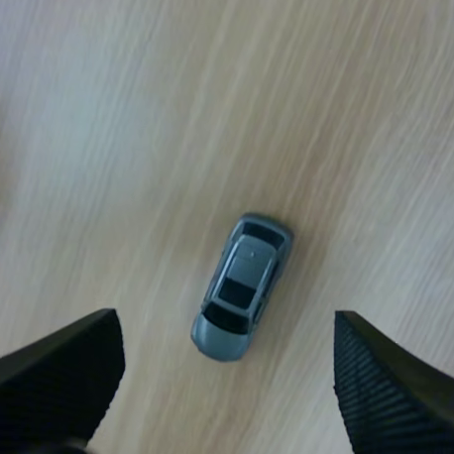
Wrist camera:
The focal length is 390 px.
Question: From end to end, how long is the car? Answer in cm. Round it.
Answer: 7 cm

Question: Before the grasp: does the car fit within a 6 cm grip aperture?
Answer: yep

